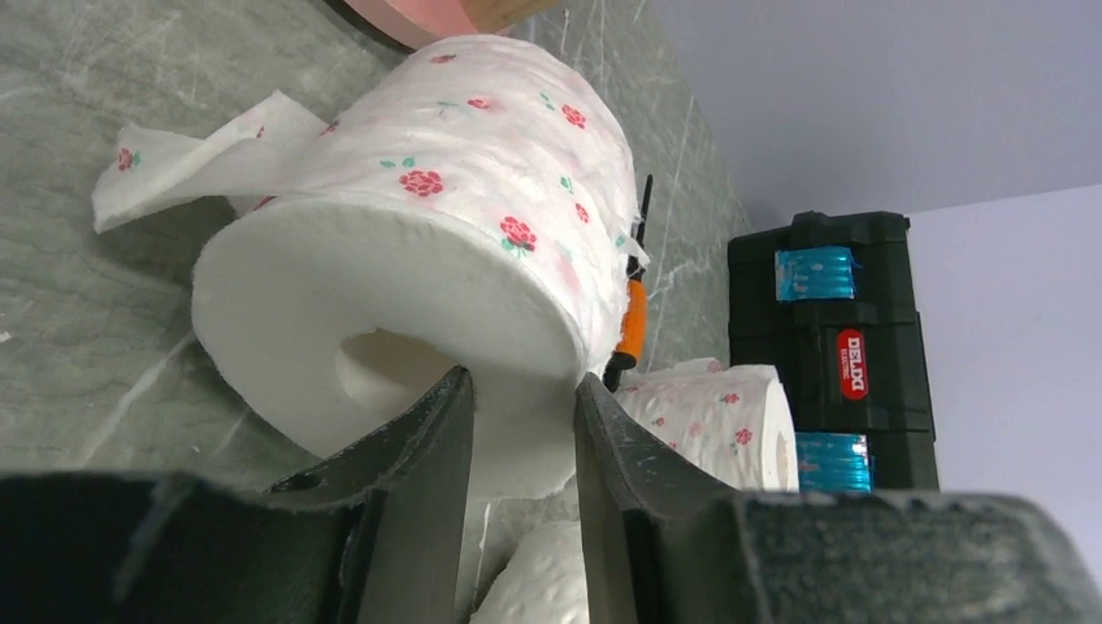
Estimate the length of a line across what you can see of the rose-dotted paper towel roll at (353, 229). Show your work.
Physical size ≈ 14.7 cm
Endpoints: (113, 165), (625, 303)
Size in the image = √((625 - 113)² + (303 - 165)²) = 530 px
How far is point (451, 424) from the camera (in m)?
0.108
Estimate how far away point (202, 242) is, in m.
0.177
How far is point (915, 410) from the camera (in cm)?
58.1
